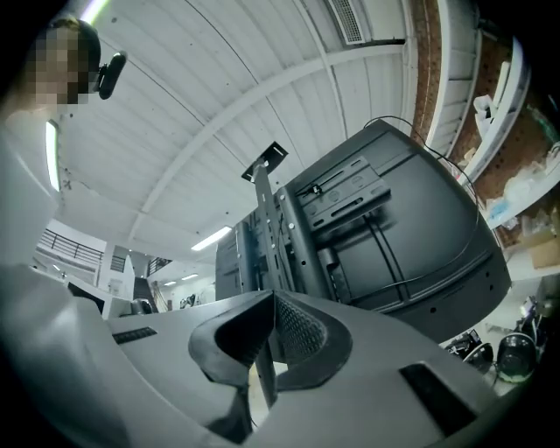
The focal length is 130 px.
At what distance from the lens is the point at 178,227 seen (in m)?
2.519

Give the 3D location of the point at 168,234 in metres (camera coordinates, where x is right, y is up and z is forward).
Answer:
(-2.535, -0.225, 2.598)

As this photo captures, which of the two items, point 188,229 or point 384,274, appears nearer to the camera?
point 384,274

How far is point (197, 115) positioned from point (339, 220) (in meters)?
1.722

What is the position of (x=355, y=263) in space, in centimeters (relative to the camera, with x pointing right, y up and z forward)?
(20.2, -9.9, 30.5)

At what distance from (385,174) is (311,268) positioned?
0.343m

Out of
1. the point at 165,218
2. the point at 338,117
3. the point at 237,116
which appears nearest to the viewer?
the point at 237,116

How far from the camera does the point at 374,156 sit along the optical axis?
34.5 cm

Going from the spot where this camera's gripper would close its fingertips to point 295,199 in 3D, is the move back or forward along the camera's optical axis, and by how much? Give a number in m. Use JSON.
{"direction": "forward", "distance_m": 0.248}

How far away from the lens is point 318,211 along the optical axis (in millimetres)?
333

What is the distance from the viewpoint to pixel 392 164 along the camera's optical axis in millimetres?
299

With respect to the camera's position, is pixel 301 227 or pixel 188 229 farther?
pixel 188 229

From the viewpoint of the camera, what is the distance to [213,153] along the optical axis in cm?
149.4

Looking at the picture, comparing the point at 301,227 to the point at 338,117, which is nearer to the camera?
the point at 301,227

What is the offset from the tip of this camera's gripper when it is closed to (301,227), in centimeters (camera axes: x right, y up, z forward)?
(6.4, 4.7, 19.9)

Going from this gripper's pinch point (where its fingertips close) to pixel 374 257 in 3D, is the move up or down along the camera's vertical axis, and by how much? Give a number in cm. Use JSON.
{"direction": "down", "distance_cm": 2.7}

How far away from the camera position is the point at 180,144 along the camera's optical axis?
126.4 cm

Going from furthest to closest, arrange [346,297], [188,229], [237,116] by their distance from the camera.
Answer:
[188,229]
[237,116]
[346,297]

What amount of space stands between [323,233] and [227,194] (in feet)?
7.059

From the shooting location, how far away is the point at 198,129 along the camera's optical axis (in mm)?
1197

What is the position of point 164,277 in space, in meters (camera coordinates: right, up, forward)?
(-5.300, -2.470, 4.885)

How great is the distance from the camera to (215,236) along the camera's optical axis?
2468mm

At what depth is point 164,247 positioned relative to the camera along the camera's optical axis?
2.973 m

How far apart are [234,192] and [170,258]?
362.8cm

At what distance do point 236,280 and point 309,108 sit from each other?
1.870 meters

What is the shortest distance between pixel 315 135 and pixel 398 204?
70.05 inches

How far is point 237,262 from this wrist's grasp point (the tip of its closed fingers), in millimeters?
439
